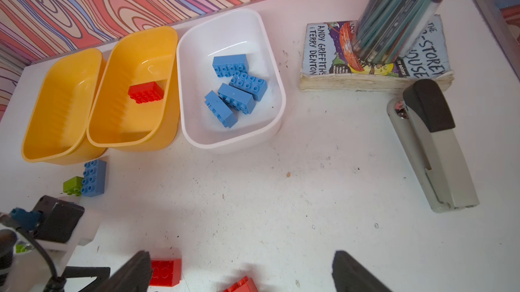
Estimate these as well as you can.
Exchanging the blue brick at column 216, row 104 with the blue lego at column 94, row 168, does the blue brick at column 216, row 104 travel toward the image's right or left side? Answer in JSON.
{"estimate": "left"}
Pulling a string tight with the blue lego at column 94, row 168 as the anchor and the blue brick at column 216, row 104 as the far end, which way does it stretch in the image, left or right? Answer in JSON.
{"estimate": "right"}
